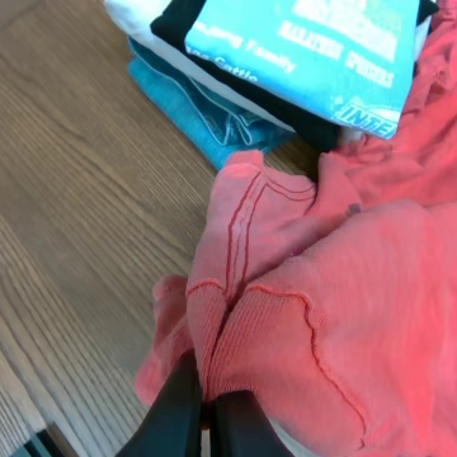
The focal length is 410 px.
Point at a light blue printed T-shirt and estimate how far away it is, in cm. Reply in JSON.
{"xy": [323, 51], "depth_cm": 30.2}
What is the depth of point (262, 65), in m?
0.300
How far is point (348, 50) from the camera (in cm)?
30.5
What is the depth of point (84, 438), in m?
0.367
